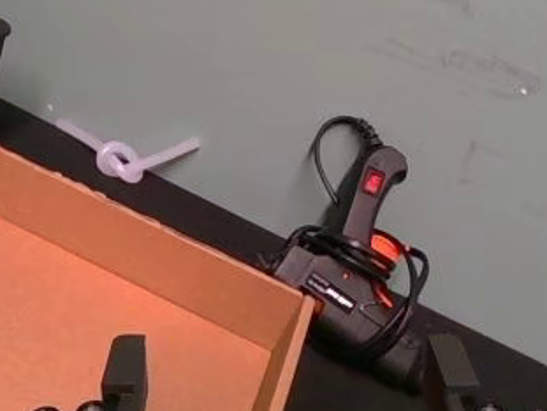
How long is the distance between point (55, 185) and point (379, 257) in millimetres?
170

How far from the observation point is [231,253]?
0.413 meters

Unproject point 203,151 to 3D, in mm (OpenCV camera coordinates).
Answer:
(-45, -34, 437)

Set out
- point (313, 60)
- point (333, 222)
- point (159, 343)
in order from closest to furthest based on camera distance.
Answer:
1. point (159, 343)
2. point (313, 60)
3. point (333, 222)

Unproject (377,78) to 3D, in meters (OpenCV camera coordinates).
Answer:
(0.058, -0.071, 0.382)

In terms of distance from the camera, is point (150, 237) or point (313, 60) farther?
point (313, 60)

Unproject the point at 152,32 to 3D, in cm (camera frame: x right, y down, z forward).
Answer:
(-7.3, -10.5, 41.0)

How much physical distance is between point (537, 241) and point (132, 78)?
0.852 ft

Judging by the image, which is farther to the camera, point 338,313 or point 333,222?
point 333,222

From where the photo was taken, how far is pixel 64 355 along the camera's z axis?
30.9 centimetres

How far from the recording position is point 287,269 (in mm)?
360

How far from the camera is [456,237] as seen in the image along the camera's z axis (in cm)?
41.0

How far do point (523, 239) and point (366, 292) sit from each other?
0.102 metres

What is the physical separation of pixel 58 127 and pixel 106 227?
0.454ft

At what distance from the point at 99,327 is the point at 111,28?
0.189 metres

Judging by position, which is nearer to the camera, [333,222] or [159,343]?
[159,343]

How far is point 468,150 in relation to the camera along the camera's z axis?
15.11 inches

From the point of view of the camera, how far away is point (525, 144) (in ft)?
1.223

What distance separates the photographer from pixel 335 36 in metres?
0.378

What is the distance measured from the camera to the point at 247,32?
15.47 inches

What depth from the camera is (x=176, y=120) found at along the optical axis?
432 mm

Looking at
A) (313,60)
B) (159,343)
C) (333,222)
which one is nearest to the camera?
(159,343)
